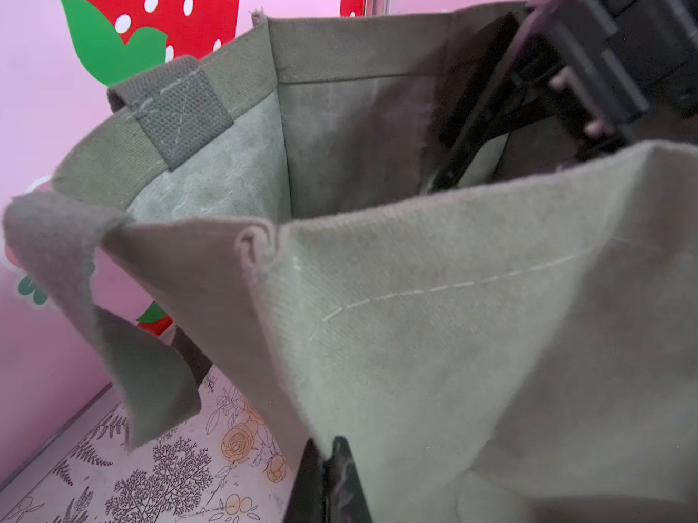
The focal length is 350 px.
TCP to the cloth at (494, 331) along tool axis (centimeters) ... 2.0
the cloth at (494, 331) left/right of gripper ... right
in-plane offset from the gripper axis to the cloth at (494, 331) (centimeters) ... 4.8 right, then 2.0 up
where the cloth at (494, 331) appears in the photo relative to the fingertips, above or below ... above
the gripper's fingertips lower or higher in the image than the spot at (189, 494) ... higher
